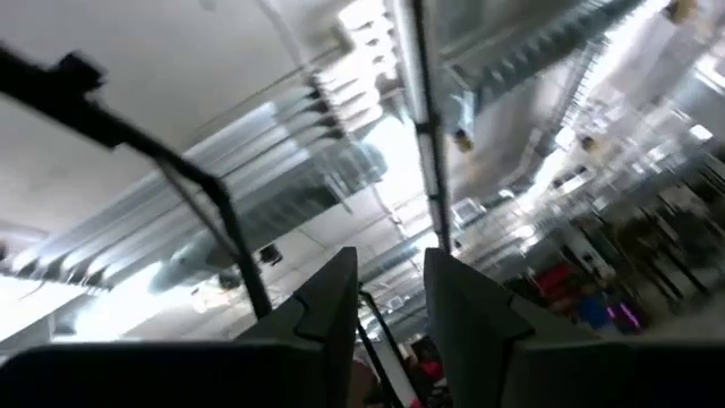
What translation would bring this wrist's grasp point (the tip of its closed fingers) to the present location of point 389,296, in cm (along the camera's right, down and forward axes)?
(42.3, 145.2, 558.7)

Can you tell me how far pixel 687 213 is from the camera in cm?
493.9

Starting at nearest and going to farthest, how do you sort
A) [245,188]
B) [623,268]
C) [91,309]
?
1. [245,188]
2. [91,309]
3. [623,268]

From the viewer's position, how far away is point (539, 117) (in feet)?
13.73

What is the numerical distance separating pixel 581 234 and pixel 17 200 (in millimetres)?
6575

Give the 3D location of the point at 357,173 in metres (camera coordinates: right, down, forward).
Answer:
(-0.030, -0.220, 2.969)

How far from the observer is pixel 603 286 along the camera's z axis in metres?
5.23

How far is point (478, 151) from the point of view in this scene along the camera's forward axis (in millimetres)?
4145

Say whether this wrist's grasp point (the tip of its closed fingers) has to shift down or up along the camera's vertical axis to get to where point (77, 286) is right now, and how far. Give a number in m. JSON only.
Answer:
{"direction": "down", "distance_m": 0.543}

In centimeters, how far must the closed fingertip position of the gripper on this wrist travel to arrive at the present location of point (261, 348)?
7.6

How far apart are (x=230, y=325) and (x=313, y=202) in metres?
2.41

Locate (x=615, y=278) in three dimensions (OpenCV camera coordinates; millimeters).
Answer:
(3597, 1086, 5151)

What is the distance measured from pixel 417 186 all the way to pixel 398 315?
8.469 feet

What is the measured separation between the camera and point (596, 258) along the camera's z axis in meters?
5.43

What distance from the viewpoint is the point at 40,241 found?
205.8 centimetres

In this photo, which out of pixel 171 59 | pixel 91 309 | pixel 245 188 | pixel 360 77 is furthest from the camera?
pixel 91 309

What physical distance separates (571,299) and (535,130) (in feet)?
9.11

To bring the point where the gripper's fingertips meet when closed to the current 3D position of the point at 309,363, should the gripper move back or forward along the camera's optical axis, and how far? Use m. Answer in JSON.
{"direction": "back", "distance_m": 0.064}

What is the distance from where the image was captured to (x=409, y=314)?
5695 millimetres

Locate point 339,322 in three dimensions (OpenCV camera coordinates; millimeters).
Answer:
(-4, 22, 67)

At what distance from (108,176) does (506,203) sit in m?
4.80

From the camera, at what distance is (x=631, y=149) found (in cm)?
514.3

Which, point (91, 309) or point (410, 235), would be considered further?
point (410, 235)

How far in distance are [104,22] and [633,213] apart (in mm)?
6499

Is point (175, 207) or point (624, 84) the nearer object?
point (175, 207)

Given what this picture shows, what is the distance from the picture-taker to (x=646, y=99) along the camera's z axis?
14.639 ft

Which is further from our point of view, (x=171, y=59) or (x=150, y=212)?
(x=150, y=212)
